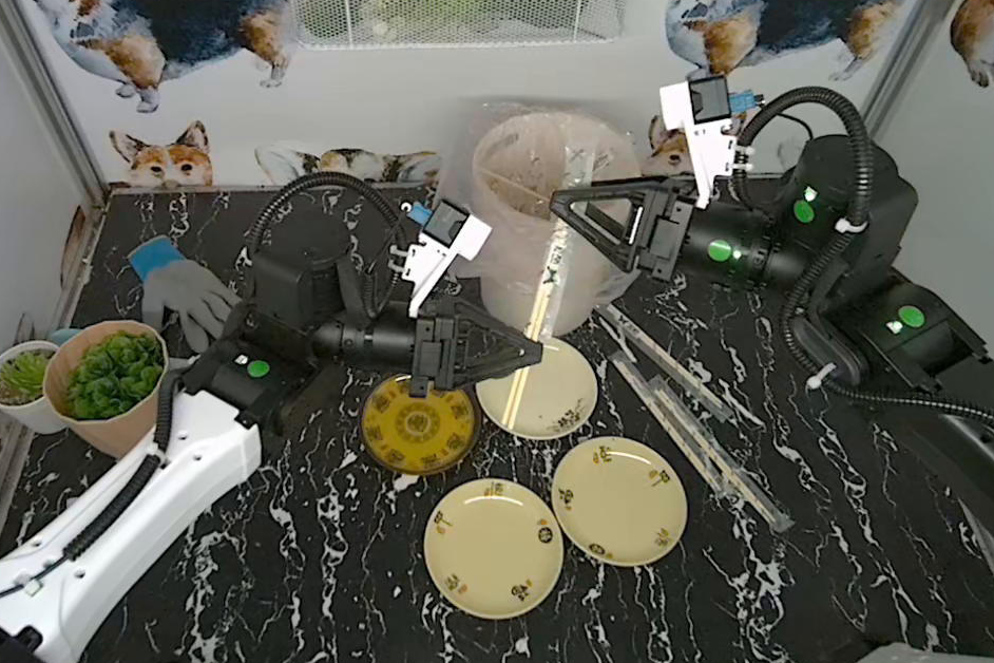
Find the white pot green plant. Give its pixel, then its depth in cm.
(15, 373), 90.9 cm
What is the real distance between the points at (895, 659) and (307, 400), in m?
0.518
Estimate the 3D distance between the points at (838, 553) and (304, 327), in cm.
68.5
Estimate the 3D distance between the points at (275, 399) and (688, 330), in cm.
69.3
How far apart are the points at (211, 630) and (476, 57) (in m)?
0.790
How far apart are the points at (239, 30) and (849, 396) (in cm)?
87.9
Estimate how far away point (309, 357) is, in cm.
58.6
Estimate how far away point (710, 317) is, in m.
1.082
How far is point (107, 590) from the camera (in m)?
0.452
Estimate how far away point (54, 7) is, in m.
1.038
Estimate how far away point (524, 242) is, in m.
0.872
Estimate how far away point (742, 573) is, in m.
0.865
